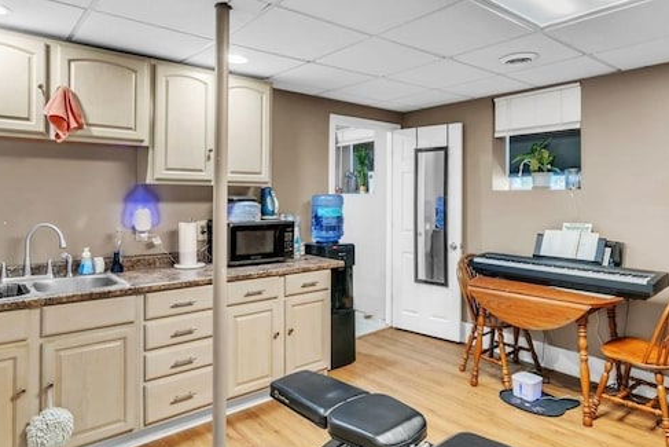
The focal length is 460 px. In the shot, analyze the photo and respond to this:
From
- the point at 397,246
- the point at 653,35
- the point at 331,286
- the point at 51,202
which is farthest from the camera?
the point at 397,246

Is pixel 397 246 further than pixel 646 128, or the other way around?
pixel 397 246

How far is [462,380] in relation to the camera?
3.52 meters

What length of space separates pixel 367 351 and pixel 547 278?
5.86 ft

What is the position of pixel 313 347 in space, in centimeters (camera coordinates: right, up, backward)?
(-15, -93, -349)

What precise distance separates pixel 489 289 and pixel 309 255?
4.94 ft

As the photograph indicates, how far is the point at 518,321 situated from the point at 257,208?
2.10m

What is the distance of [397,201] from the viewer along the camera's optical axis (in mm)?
4805

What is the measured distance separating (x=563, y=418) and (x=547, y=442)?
0.35 metres

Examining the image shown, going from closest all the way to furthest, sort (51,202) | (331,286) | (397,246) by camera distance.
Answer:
(51,202), (331,286), (397,246)

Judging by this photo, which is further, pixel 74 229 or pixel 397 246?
pixel 397 246

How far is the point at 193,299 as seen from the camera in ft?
9.38

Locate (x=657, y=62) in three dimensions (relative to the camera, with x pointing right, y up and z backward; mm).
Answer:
(2183, 1086, -2892)

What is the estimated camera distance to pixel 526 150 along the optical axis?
3937 mm

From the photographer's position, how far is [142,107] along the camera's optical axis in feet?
9.74

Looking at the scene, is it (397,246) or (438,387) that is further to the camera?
(397,246)

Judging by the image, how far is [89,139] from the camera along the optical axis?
9.20 feet

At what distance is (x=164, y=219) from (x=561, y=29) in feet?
9.40

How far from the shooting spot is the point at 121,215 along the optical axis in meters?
3.22

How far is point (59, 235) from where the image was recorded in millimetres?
2939

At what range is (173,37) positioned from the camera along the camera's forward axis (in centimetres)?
267

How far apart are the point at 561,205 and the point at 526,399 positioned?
1.53 meters

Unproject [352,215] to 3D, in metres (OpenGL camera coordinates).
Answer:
(0.23, 0.10, -5.53)
